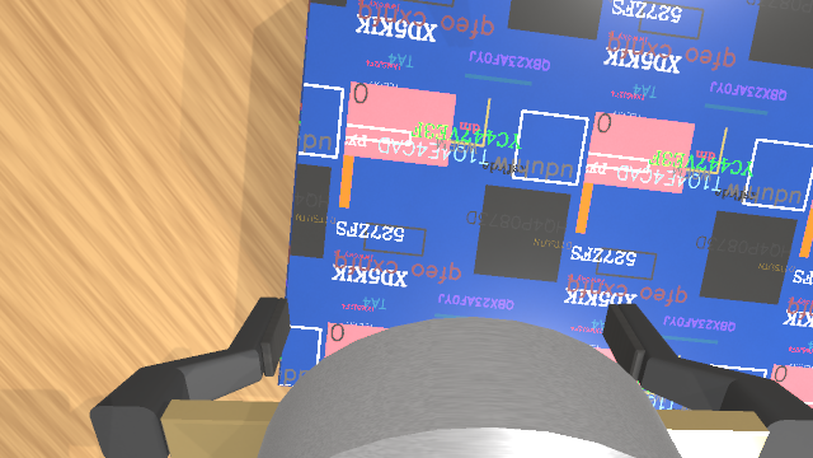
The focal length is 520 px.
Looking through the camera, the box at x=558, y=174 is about 19 centimeters away.
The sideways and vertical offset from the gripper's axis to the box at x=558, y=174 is 4 centimeters right and 2 centimeters up.
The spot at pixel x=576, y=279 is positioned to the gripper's right.
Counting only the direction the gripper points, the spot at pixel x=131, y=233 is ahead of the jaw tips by 9 centimeters.
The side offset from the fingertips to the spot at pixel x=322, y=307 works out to 4 centimeters left.
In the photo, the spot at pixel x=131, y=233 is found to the left of the gripper.
